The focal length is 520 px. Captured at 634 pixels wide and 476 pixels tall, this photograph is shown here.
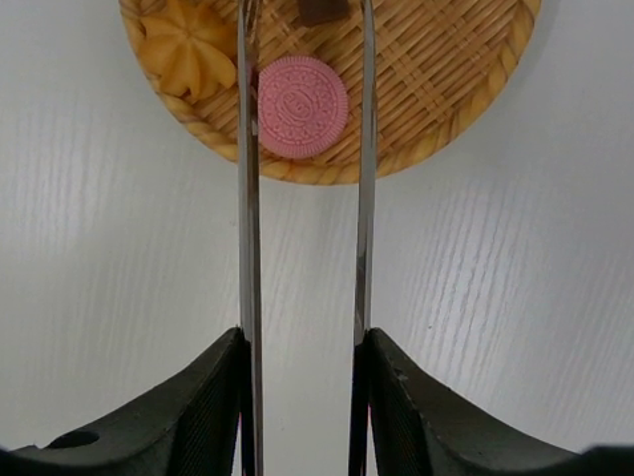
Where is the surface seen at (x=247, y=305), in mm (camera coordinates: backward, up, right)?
(-263, -34, -35)

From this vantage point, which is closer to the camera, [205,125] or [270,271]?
[205,125]

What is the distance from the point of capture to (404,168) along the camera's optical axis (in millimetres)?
228

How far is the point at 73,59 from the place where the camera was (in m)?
0.249

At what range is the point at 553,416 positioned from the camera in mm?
266

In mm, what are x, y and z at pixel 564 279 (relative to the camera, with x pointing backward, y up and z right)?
(-254, -21, 122)

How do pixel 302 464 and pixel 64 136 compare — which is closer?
pixel 64 136

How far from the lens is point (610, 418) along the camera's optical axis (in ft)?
0.869

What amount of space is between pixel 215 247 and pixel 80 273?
0.073 metres

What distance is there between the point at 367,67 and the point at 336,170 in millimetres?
47

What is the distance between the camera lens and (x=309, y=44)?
23.5cm

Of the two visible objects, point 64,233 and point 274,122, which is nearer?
point 274,122

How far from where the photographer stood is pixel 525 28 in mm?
216

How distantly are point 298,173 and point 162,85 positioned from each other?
0.225ft

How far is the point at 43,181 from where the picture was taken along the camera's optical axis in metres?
0.260

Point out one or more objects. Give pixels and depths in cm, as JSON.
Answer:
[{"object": "food", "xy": [301, 107], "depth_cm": 22.8}]

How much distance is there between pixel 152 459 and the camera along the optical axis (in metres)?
0.060

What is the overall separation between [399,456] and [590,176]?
0.210 meters
